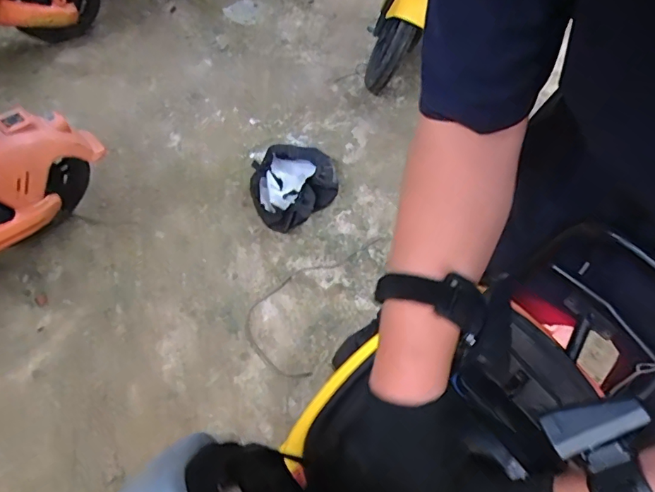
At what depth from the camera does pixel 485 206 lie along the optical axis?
1.144ft

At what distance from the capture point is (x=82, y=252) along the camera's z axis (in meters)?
1.382

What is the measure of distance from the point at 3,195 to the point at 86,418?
56.4cm

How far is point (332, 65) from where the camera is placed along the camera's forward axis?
2.015 metres

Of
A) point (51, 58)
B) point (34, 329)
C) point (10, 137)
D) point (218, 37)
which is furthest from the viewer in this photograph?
point (218, 37)

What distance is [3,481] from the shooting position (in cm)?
103.2

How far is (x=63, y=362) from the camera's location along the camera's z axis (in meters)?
1.179

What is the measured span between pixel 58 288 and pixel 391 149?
1.174 m

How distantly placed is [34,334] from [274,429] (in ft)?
2.267

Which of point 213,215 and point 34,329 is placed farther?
point 213,215

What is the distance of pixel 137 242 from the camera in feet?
4.642

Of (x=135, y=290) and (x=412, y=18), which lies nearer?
(x=135, y=290)

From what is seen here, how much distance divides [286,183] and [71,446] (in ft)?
3.071

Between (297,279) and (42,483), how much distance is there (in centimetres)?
75.8

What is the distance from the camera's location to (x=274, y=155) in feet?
5.129

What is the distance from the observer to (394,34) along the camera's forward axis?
162.8cm

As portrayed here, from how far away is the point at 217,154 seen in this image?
5.521ft

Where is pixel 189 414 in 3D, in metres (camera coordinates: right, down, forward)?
(-0.329, 0.400, 1.118)

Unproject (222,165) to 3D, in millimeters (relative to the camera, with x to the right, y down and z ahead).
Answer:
(-377, -291, 1648)

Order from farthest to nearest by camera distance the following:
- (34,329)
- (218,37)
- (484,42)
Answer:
(218,37), (34,329), (484,42)

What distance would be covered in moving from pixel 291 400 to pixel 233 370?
0.565ft

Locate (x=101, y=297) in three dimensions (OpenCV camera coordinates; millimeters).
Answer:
(-633, 144, 1294)
